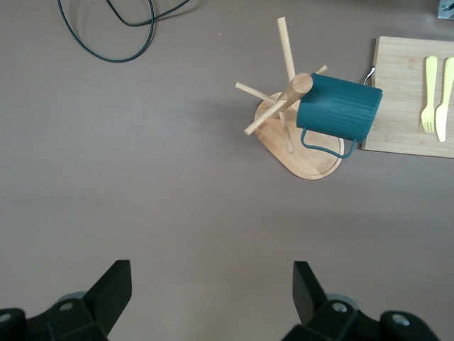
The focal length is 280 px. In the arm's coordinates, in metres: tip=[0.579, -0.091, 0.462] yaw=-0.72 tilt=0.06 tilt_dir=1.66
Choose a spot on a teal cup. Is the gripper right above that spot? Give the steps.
Teal cup: at (339, 108)
Spot straight below the gripper: (233, 190)
Offset right in the picture ≈ 0.148 m
Offset up in the picture ≈ 0.134 m
Picture right, in the arm's axes = (cos(yaw), sin(yaw)) = (cos(-0.72), sin(-0.72)) = (0.752, -0.659)
Picture up, in the arm's axes = (-sin(yaw), cos(yaw)) = (0.659, 0.752)
Move = offset right · picture right + offset up · picture up = 0.148 · (0.752, -0.659) + 0.134 · (0.659, 0.752) = (0.200, 0.003) m
New position = tip + move = (0.579, -0.091) + (0.200, 0.003) = (0.779, -0.088) m
Distance to move = √(0.200² + 0.003²) = 0.200 m
Lined up (within 0.02 m)? 0.200 ≥ 0.02, so no
